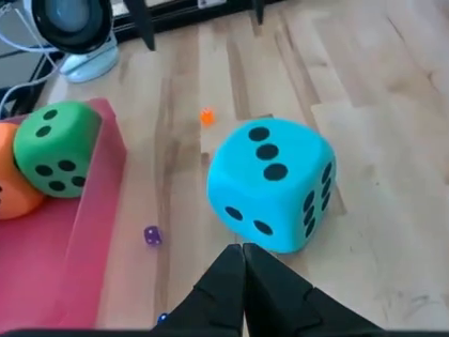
| the big dice near (274, 170) or the bright green die near (55, 139) in front | The big dice. |
| the big dice near (274, 170) breadth | 4 in. |
| the bright green die near (55, 139) breadth | 3 in. |
